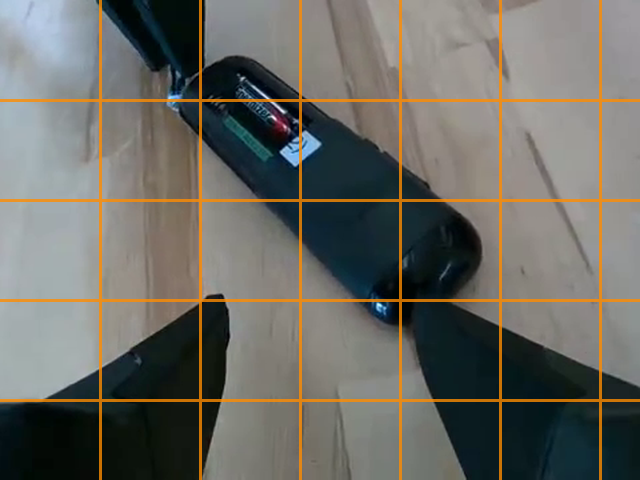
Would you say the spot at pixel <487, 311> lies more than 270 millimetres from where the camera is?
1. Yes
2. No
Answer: 2
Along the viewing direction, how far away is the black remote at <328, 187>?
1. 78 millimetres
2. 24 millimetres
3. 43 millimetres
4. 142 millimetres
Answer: 4
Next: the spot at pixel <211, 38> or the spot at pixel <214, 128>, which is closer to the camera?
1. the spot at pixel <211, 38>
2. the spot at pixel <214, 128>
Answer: 2
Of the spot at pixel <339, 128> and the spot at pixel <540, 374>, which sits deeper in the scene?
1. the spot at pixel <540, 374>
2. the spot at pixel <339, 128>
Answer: 2
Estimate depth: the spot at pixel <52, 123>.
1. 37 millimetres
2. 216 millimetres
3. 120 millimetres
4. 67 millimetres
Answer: 2
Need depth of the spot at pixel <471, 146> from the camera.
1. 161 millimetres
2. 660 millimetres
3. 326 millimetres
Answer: 1
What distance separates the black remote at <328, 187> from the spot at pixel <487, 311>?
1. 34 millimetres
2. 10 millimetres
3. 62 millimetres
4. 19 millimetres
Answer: 3
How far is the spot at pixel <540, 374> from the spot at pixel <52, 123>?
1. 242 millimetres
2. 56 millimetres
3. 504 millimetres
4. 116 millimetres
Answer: 1
